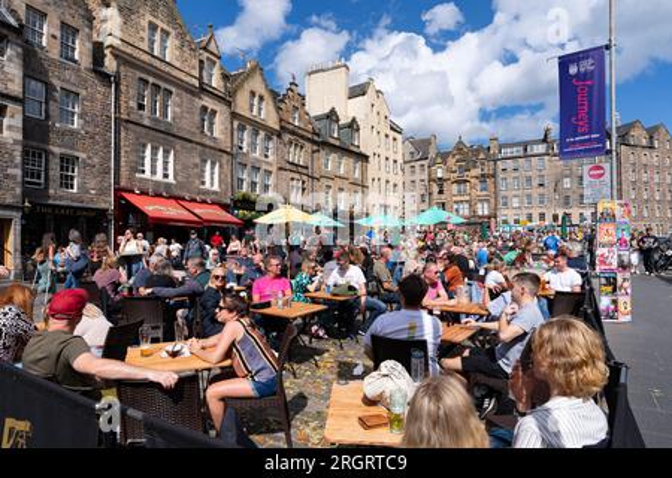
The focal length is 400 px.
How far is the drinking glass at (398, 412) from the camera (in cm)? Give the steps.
Edges: (398, 387), (398, 432)
Actual span ≈ 29.4 cm
Span in pixels = 432 - 387 = 45 px
Depth = focal length × actual span / span in pixels = 400 × 29.4 / 45 = 261.3 cm
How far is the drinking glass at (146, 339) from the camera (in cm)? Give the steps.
Edges: (144, 325), (145, 356)
Actual span ≈ 37.0 cm
Span in pixels = √((145 - 144)² + (356 - 325)²) = 31 px
Depth = focal length × actual span / span in pixels = 400 × 37.0 / 31 = 477.4 cm
